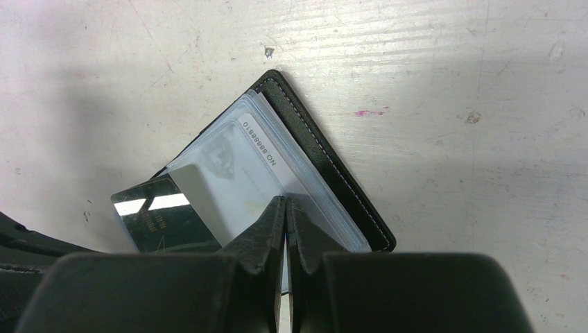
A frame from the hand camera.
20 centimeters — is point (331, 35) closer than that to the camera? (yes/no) yes
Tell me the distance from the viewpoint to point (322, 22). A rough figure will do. 13 centimeters
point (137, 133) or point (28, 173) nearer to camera point (137, 133)
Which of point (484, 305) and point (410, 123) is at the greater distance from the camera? point (410, 123)
